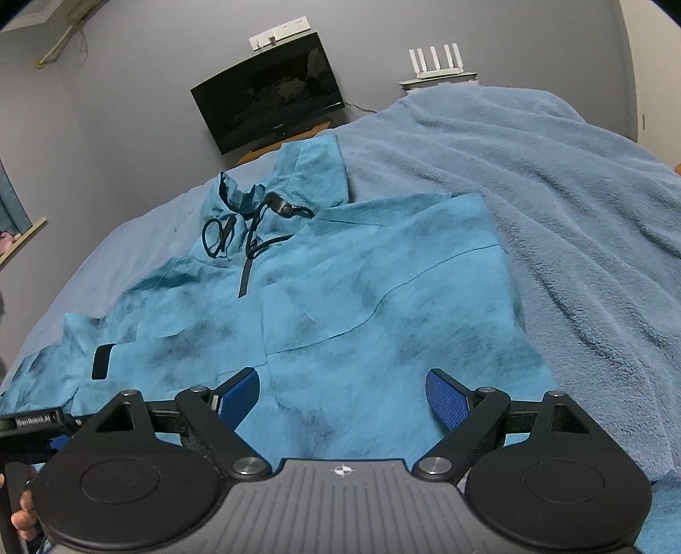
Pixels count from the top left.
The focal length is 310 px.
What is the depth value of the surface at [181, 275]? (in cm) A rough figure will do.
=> Approximately 46 centimetres.
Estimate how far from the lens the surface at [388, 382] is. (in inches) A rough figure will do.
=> Depth: 10 inches.
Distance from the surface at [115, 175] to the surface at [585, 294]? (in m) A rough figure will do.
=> About 2.82 metres, straight-line.
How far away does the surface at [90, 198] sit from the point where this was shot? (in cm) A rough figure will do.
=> I'd estimate 179 centimetres.
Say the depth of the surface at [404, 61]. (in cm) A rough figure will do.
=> The surface at [404, 61] sits about 143 centimetres away.
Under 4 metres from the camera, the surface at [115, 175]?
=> yes
